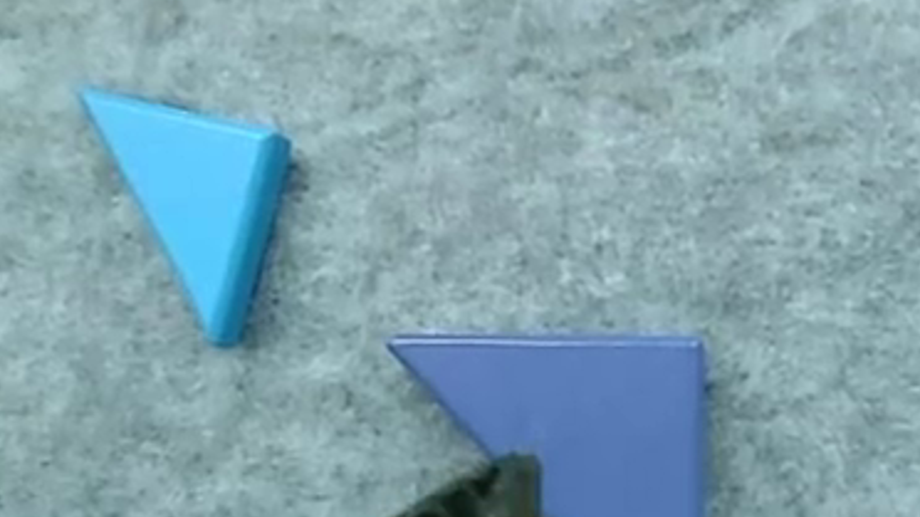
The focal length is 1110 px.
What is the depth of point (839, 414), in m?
0.166
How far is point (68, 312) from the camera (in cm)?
18.1
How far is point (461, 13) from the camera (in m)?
0.181
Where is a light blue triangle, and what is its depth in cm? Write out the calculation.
Pixel: (206, 176)
Endpoints: (149, 222), (287, 149)
Span in pixels = √((287 − 149)² + (222 − 149)²) = 156 px
Actual span ≈ 2.4 cm
Depth = focal length × actual span ÷ span in pixels = 1110 × 2.4 ÷ 156 = 17.1 cm
